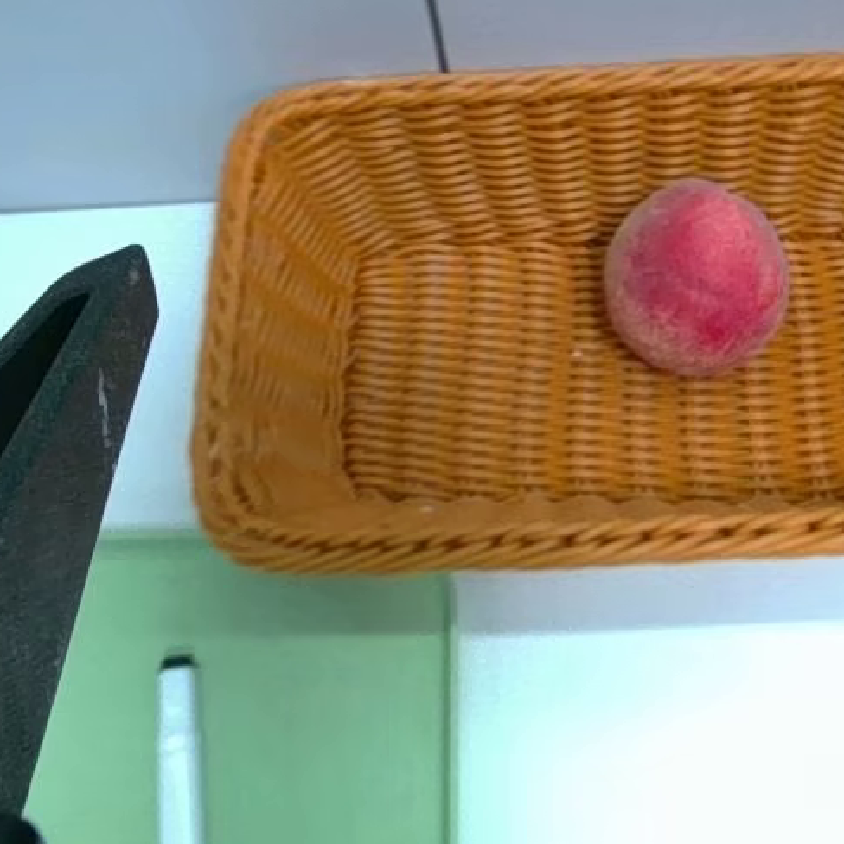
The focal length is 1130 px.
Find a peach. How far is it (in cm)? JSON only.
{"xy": [699, 258], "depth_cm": 41.6}
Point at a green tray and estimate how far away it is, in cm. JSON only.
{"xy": [322, 647], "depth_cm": 44.8}
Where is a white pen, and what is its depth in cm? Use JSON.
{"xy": [175, 677], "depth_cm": 43.4}
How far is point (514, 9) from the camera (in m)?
0.424
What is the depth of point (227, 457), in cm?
39.6
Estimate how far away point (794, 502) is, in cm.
44.5
